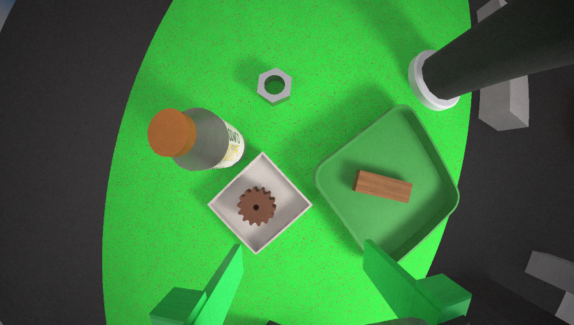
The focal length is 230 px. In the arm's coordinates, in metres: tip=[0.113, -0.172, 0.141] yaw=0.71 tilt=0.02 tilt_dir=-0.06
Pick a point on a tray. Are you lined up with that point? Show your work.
Tray: pixel (279, 189)
Spot straight below the gripper: (295, 219)
Gap right in the image ≈ -0.018 m
Gap up in the image ≈ 0.035 m
Image right, in the arm's axes = (cos(yaw), sin(yaw)) = (cos(0.71), sin(0.71)) = (0.758, 0.652)
Image up, in the arm's axes = (-sin(yaw), cos(yaw)) = (-0.652, 0.758)
Move = gap right * image right + gap up * image up = -0.018 * (0.758, 0.652) + 0.035 * (-0.652, 0.758) = (-0.036, 0.015) m
New position = tip + move = (0.113, -0.172) + (-0.036, 0.015) = (0.077, -0.157) m
Distance to move = sqrt((-0.036)^2 + 0.015^2) = 0.039 m
Lined up (within 0.02 m)? 0.039 >= 0.02, so no
